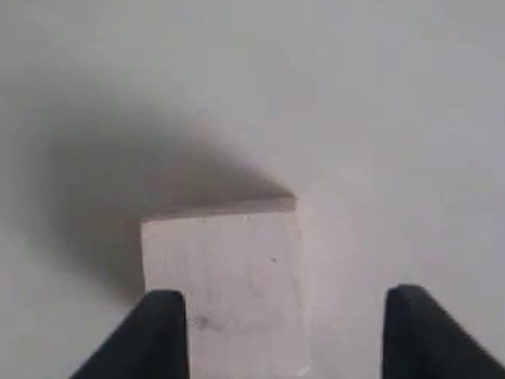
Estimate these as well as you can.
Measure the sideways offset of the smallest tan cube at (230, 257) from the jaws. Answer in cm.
1.2 centimeters to the left

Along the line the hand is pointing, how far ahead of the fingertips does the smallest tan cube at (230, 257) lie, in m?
0.055 meters

